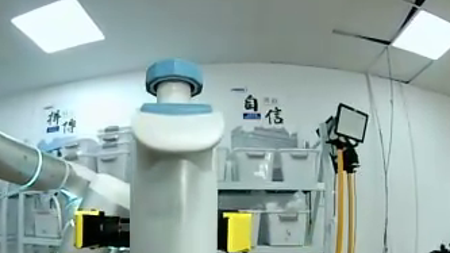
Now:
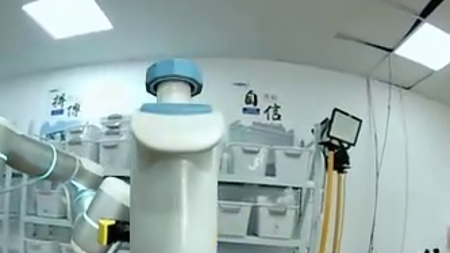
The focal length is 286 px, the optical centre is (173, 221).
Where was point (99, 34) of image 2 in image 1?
[91, 46]
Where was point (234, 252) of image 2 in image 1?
out of view
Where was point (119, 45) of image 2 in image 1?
[112, 57]
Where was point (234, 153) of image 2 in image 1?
[238, 160]
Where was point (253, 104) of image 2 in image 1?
[253, 109]
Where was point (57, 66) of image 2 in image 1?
[50, 83]
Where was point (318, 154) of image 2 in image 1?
[325, 155]
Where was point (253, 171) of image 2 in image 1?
[259, 177]
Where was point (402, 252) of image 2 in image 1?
[416, 250]
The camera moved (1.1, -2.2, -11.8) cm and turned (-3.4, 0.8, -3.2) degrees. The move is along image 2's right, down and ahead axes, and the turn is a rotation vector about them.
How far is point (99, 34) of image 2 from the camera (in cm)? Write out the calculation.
In image 1: (91, 46)
Lens distortion: too large to triangulate
Depth by eye: about 212.1 cm
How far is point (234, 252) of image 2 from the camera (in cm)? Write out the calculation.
In image 1: out of view, so can't triangulate
Depth by eye: about 248.4 cm
